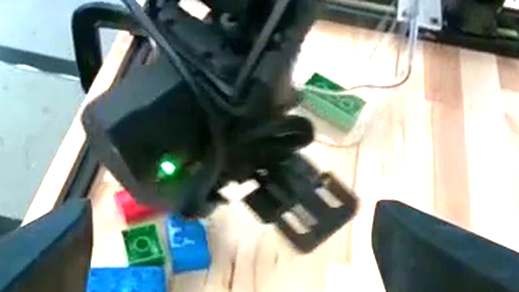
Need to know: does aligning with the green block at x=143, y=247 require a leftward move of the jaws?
yes

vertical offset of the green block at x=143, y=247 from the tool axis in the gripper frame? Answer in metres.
down: 0.192 meters

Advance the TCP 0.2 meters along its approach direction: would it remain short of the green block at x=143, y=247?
yes

